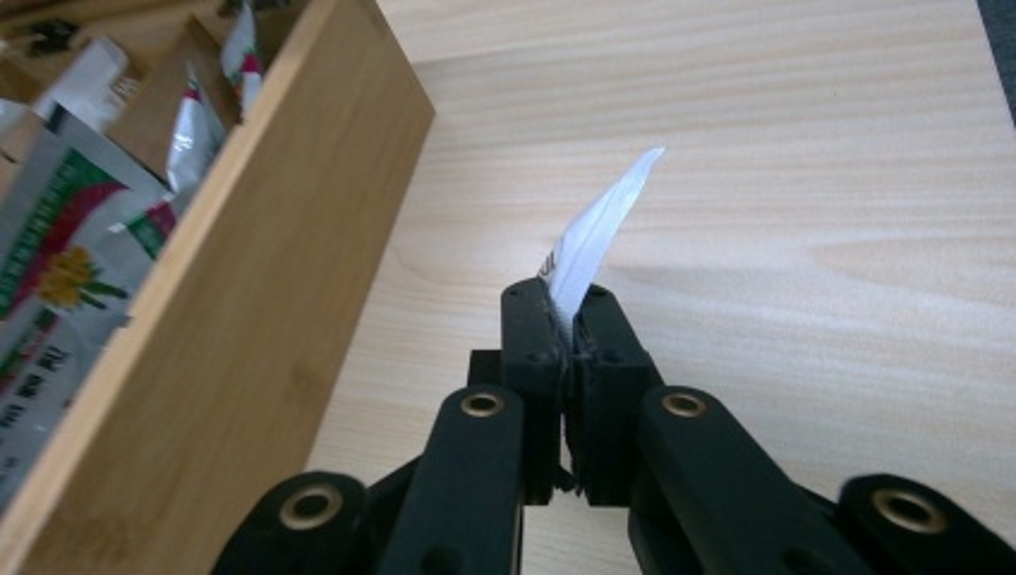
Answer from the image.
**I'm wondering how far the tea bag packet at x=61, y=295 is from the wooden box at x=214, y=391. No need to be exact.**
76 millimetres.

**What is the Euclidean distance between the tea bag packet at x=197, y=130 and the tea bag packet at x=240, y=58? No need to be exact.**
48 millimetres.

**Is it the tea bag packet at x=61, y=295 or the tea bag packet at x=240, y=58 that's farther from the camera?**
The tea bag packet at x=240, y=58.

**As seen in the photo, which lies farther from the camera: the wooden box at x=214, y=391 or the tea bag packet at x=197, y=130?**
The tea bag packet.

